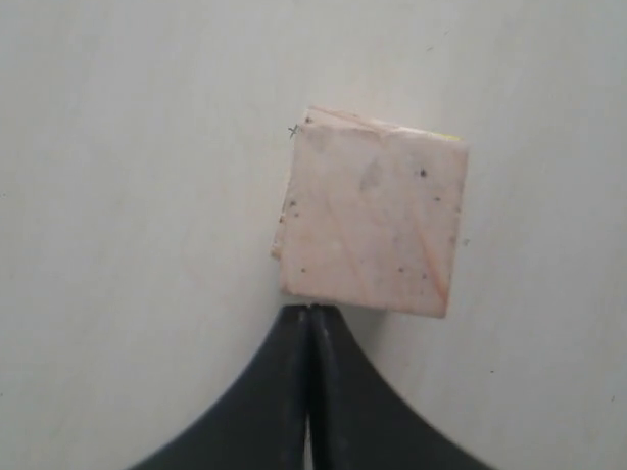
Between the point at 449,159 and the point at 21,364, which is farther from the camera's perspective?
the point at 21,364

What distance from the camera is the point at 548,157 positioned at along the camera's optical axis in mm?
330

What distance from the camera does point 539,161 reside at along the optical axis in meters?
0.33

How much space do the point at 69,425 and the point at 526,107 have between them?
382 millimetres

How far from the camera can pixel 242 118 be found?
1.130 feet

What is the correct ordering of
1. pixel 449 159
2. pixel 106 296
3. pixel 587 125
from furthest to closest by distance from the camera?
1. pixel 106 296
2. pixel 587 125
3. pixel 449 159

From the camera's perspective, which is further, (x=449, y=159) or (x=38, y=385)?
(x=38, y=385)

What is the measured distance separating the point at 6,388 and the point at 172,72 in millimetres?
255

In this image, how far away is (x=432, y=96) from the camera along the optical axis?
13.15 inches

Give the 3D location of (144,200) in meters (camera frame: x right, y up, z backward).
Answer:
(-0.119, 0.024, -0.353)

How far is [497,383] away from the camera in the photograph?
34.0cm

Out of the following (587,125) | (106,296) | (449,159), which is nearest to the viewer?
(449,159)

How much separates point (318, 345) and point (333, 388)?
1.7cm

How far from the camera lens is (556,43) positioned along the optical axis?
12.83 inches

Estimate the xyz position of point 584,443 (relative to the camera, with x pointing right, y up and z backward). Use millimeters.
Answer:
(176, -135, -338)

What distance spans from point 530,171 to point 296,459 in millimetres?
313

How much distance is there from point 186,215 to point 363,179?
10.18 inches

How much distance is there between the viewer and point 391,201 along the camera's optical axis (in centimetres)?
11.3

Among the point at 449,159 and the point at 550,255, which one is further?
the point at 550,255

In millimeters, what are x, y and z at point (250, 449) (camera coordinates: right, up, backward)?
(-8, -27, -65)

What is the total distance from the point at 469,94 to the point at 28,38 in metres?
0.31

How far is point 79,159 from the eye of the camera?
0.36m

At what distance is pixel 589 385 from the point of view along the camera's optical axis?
336 mm
